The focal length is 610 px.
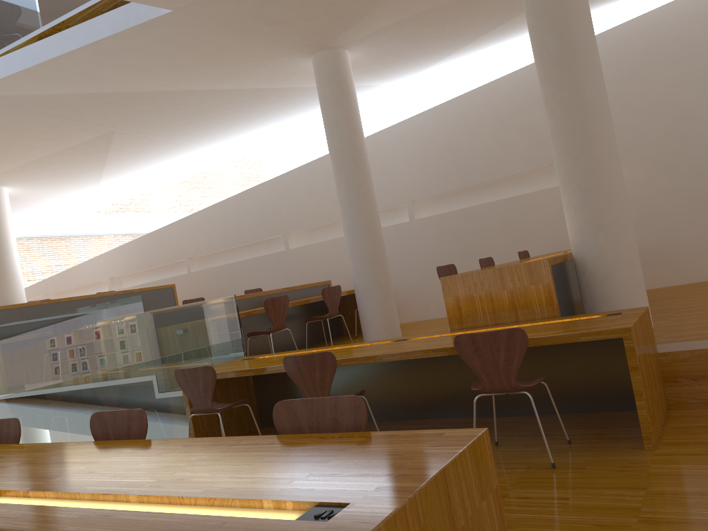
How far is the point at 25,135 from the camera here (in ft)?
27.3

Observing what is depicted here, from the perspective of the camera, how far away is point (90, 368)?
20.3 ft

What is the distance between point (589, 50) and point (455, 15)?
2.53 meters

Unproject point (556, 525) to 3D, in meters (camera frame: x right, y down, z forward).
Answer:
(0.78, 1.00, 2.36)

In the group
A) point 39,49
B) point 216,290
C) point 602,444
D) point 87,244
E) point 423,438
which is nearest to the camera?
point 423,438

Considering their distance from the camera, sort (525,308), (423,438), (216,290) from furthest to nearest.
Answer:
(216,290) → (525,308) → (423,438)

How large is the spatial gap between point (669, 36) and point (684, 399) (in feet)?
15.6

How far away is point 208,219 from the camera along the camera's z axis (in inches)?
409

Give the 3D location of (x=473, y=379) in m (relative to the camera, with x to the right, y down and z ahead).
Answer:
(0.81, 0.78, 4.18)

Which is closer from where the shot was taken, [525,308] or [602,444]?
[602,444]

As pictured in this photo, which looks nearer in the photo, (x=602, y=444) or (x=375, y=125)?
(x=602, y=444)

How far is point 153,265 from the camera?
11.2 meters

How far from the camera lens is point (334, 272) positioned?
914cm

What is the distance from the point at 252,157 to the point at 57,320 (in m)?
4.51

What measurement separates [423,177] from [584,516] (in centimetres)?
628

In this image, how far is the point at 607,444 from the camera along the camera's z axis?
3154mm

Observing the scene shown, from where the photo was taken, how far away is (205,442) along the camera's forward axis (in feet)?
7.05

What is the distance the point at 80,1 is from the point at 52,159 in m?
3.40

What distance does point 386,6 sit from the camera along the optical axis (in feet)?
19.2

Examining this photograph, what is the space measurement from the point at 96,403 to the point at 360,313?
10.5 feet

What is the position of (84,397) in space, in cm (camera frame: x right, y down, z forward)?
(-180, 88, 409)

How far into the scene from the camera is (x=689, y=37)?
657 centimetres

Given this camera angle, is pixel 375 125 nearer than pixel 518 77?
No
